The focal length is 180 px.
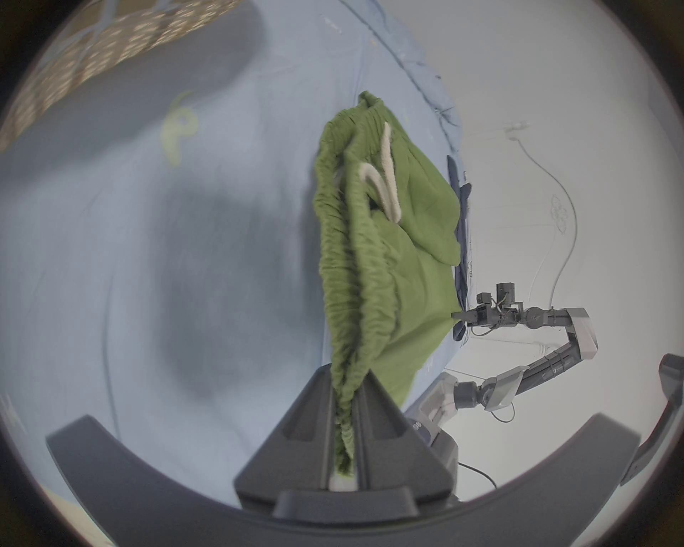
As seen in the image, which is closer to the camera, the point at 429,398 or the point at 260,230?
the point at 260,230

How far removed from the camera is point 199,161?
0.252 feet

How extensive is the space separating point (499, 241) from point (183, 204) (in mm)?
1203

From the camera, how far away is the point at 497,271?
2.654 feet

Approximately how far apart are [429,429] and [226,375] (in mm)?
358

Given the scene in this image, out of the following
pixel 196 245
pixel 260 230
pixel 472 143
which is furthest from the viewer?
pixel 472 143

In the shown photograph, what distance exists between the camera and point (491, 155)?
866 mm

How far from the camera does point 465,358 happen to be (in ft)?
2.436

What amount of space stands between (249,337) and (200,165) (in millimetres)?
106

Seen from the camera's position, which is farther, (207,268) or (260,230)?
(260,230)

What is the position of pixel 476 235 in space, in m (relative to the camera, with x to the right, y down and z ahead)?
(0.765, -0.221, 0.908)

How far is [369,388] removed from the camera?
70 millimetres

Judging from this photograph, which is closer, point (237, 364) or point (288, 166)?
point (237, 364)

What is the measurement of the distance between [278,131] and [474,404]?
2.280 feet

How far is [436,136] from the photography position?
1.668 feet

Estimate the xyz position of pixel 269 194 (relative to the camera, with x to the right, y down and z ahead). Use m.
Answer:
(-0.049, -0.052, 0.112)

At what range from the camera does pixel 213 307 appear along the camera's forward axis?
0.088 meters

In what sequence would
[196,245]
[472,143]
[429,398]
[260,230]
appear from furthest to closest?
1. [472,143]
2. [429,398]
3. [260,230]
4. [196,245]

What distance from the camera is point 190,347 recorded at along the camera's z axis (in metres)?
0.076

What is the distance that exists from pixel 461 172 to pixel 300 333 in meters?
1.240

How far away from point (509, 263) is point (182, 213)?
1184mm

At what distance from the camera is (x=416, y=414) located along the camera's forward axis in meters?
0.293

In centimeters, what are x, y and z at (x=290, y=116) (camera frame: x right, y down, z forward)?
(-4.3, -12.6, 11.7)
